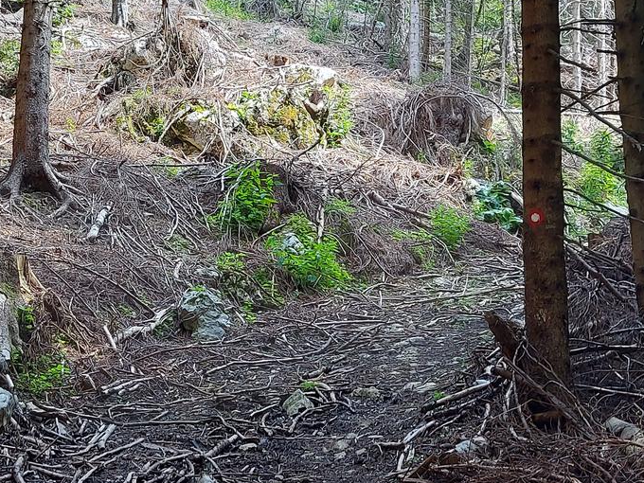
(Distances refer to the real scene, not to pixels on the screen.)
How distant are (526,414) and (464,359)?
1741 mm

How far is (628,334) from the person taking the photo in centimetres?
477

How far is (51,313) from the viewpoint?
5934 mm

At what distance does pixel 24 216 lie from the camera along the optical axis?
7.96m

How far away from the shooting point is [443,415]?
4.65 metres

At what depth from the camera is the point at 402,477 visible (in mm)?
3892

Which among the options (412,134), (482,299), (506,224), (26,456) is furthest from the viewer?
(412,134)

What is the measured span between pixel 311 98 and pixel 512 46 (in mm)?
14660

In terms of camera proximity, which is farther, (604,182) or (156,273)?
(604,182)

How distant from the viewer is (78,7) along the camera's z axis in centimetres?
1687

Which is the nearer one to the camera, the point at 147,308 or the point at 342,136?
the point at 147,308

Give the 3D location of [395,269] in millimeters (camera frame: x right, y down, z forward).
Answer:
(937, 354, 9441)

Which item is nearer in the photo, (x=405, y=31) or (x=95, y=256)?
(x=95, y=256)

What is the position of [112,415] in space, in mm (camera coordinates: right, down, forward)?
(-1483, 1226, 5162)

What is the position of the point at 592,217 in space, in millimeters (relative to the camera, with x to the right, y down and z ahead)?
(4476, -408, 12321)

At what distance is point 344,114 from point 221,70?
244cm

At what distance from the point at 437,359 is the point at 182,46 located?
8638 millimetres

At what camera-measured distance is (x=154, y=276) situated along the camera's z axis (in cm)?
765

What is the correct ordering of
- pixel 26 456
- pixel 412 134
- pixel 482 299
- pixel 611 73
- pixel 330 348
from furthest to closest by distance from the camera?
pixel 611 73 > pixel 412 134 > pixel 482 299 > pixel 330 348 > pixel 26 456

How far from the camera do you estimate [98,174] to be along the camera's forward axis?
931 cm

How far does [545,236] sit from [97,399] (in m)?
3.41

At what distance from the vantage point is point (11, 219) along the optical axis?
7774 millimetres

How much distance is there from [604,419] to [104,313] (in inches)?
172
